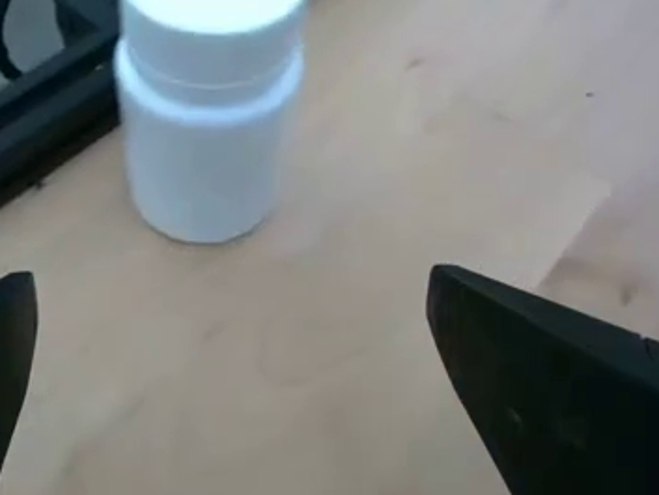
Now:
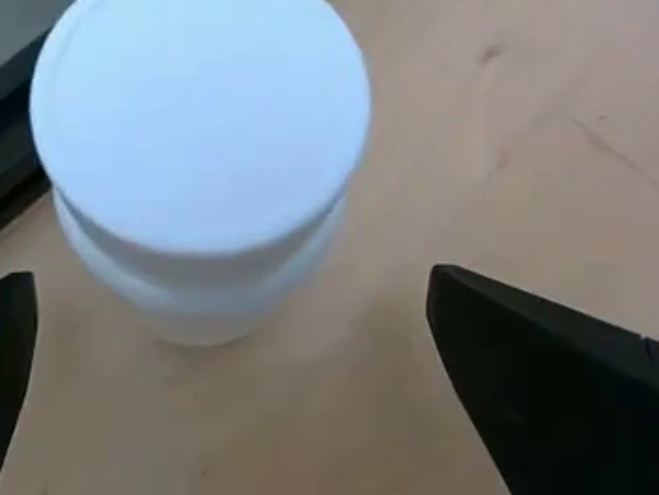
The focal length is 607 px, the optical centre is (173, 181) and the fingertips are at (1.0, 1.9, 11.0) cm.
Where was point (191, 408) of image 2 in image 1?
[188, 286]
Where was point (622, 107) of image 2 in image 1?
[512, 95]
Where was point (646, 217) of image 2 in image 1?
[535, 162]
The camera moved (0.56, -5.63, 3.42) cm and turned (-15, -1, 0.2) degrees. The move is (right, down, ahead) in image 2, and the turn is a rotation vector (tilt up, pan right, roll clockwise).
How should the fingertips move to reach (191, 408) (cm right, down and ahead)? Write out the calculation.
Same point in image 1: (188, 286)
Lens distortion: small
Corrected for the turn = (188, 286) rotated by (15, 1, -0.2) degrees = (199, 126)
Disparity in y = 126 - 408 = -282 px
Pixels from centre = 126 - 181 = -55 px
Depth = (focal length * move down - pixels from centre * move ahead) / disparity = (607 * (-5.63) - (-55) * 3.42) / (-282) = (-3417.41 - (-188.1)) / (-282) = -3229.31 / (-282) = 11.5 cm
Right of the camera = (x - centre x) * depth / focal length = (191 - 173) * 11.5 / 607 = 0.3 cm
Down from the camera = (y - centre y) * depth / focal length = (408 - 181) * 11.5 / 607 = 4.3 cm
From the fingertips = (right, down, depth) - fingertips = (0.3, 4.3, 11.5) - (1.0, 1.9, 11.0) = (-0.7, 2.4, 0.5) cm
Between the fingers? no
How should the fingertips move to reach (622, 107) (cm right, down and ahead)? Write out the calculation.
Same point in image 1: (512, 95)
Lens distortion: small
Corrected for the turn = (512, 95) rotated by (15, 1, -0.2) degrees = (552, -81)
Disparity in y = -81 - 107 = -188 px
Pixels from centre = -81 - 181 = -262 px
Depth = (focal length * move down - pixels from centre * move ahead) / disparity = (607 * (-5.63) - (-262) * 3.42) / (-188) = (-3417.41 - (-896.04)) / (-188) = -2521.37 / (-188) = 13.4 cm
Right of the camera: about 10.1 cm
Down from the camera: about -1.7 cm
From the fingertips = (right, down, depth) - fingertips = (10.1, -1.7, 13.4) - (1.0, 1.9, 11.0) = (9.1, -3.6, 2.4) cm
Between the fingers? no
